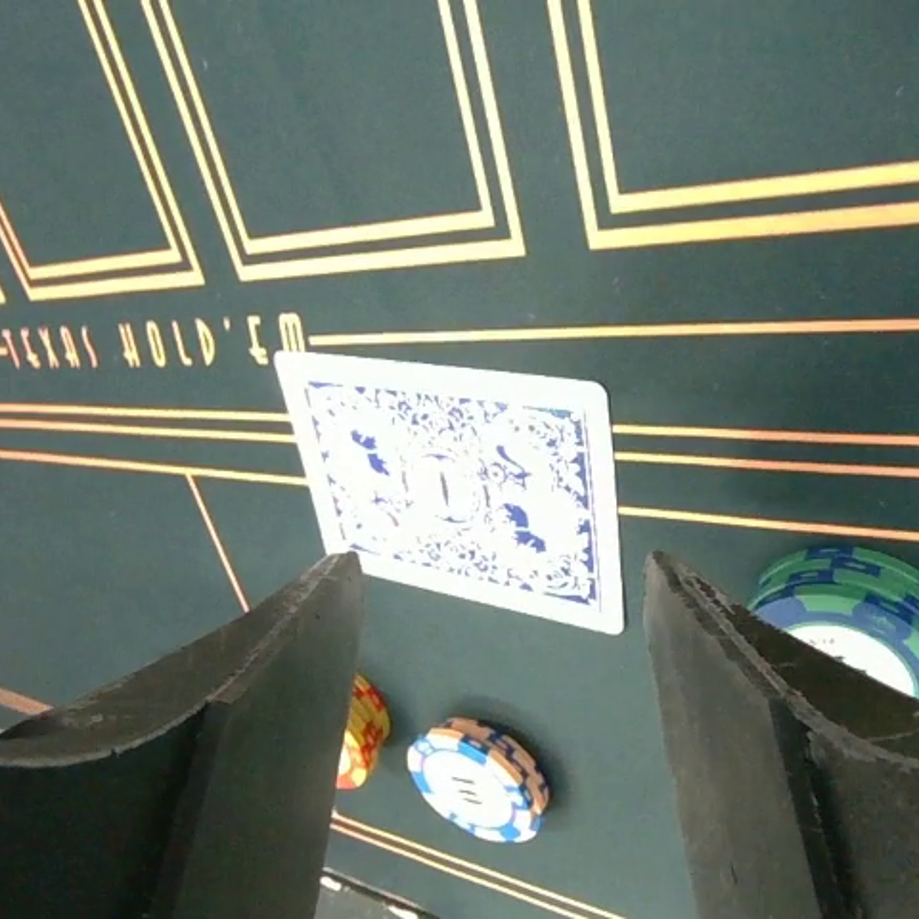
Compute the lateral displacement of the blue-backed playing card @ x=458, y=458 from the center of the fingertips. Measure in meters. Use signs: + is left.
Answer: 0.009
How far ahead of the fingertips is the blue-backed playing card @ x=458, y=458, measured along the gripper's pointing direction? Measure in meters.
Answer: 0.050
